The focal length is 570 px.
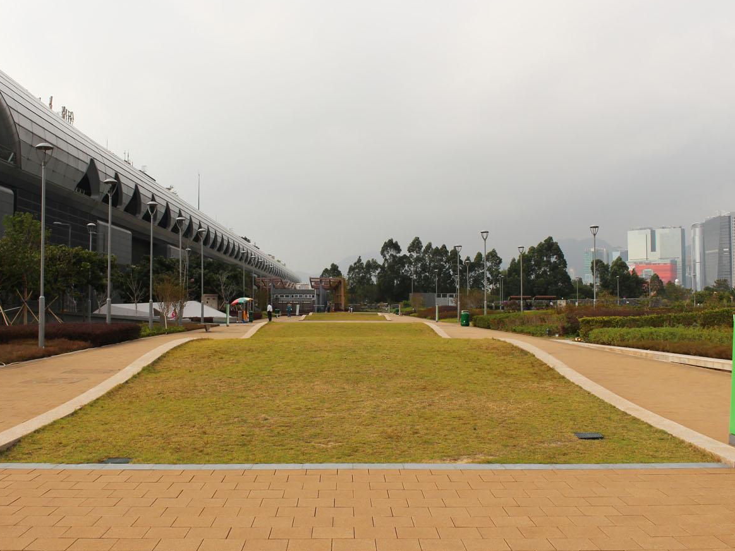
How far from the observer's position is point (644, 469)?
21.0ft

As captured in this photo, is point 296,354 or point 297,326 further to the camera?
point 297,326

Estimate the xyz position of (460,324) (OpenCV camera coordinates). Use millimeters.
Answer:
(6563, 3484, 41161)

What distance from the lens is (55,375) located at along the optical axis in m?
13.8

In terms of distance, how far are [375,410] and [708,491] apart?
15.4 feet

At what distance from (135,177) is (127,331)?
37393 mm

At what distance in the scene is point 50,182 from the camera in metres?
40.9

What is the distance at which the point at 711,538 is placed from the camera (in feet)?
15.2

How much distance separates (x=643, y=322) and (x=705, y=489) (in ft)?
65.3

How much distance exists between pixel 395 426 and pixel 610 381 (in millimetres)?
6638

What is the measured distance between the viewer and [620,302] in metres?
53.2

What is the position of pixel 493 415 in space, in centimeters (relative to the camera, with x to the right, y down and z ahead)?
(193, 215, 895)

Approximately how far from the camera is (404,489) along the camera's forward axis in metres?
5.65

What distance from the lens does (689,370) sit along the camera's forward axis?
573 inches

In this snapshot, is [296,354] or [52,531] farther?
[296,354]

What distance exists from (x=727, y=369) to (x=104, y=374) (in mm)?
15303

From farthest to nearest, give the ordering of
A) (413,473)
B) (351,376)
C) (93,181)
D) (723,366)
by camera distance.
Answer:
(93,181), (723,366), (351,376), (413,473)

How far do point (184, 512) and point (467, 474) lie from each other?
292cm

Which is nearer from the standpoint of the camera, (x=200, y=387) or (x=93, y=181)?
(x=200, y=387)

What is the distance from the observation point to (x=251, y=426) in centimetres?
816

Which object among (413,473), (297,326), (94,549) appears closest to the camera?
(94,549)

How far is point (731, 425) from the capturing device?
737cm

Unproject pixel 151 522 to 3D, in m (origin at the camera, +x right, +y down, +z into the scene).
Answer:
(-1.82, 2.07, 4.74)
